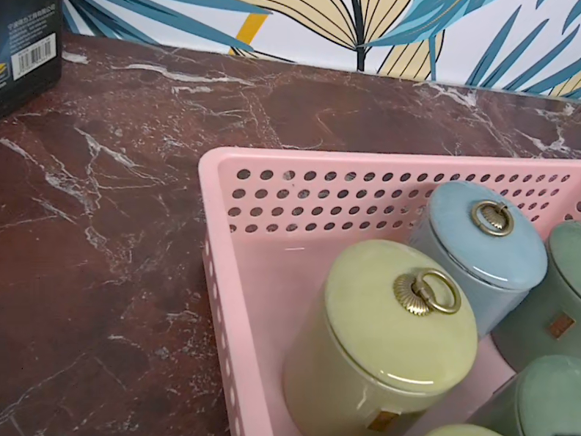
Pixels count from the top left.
[INFO] est. length of the olive-green tea canister located at (382, 349) (cm): 11.2
